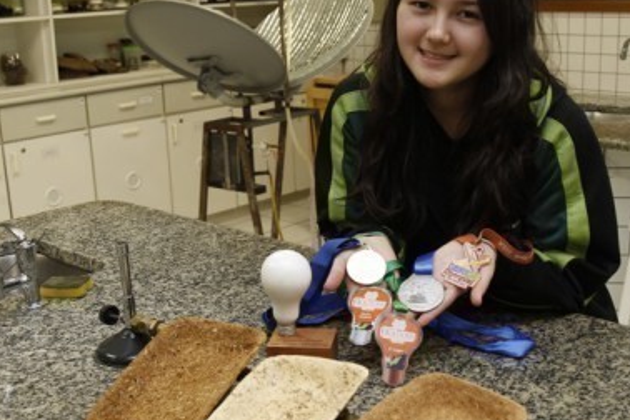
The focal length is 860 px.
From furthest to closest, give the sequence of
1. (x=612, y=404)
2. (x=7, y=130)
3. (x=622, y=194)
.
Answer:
(x=7, y=130) → (x=622, y=194) → (x=612, y=404)

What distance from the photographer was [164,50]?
222 centimetres

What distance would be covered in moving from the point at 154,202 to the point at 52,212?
7.82 ft

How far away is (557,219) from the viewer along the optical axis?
55.2 inches

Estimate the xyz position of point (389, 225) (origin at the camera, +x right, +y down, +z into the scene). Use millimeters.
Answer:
(132, 28, 1524)

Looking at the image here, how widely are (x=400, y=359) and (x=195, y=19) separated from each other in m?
1.15

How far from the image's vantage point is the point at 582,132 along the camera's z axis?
1.42 m

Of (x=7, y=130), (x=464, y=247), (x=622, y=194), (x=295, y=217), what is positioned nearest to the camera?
(x=464, y=247)

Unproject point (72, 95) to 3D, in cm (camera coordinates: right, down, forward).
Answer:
(-117, -55, 412)

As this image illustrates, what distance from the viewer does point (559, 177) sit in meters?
1.40

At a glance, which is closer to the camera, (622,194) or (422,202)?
(422,202)

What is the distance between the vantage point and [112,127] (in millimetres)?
4297

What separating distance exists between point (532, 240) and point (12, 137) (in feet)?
10.1

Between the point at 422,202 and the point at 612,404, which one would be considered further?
the point at 422,202

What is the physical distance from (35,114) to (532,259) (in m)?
3.17

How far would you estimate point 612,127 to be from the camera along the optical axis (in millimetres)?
2959

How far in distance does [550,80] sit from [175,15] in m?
0.98

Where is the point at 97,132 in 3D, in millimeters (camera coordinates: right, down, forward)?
(-1079, -384, 4237)

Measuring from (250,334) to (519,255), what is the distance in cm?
44

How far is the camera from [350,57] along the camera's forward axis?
5233 mm

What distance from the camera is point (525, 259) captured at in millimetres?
1337

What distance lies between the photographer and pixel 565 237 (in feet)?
4.58

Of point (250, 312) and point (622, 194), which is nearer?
point (250, 312)
